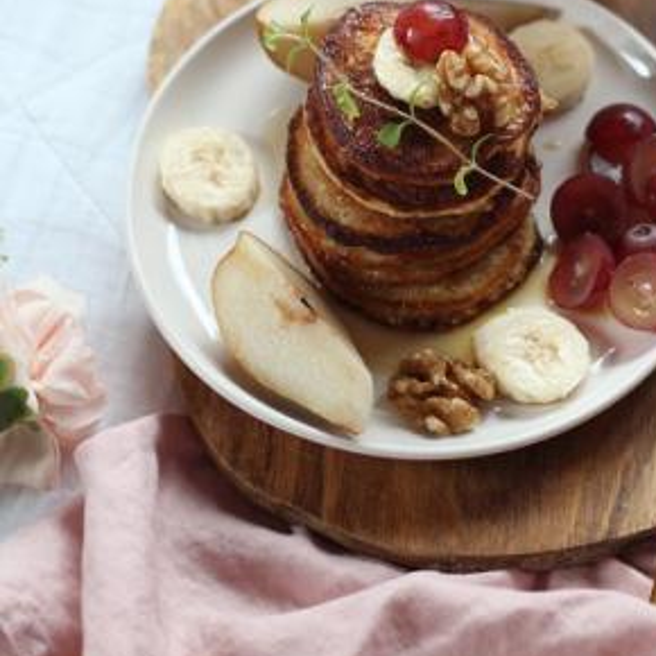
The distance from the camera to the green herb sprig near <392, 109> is 764 mm.
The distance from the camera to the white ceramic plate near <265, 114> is 849 mm.
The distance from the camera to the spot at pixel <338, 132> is 778 mm.
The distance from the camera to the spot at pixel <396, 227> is 782 mm.
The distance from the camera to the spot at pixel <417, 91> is 759 mm.
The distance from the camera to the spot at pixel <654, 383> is 790 mm.
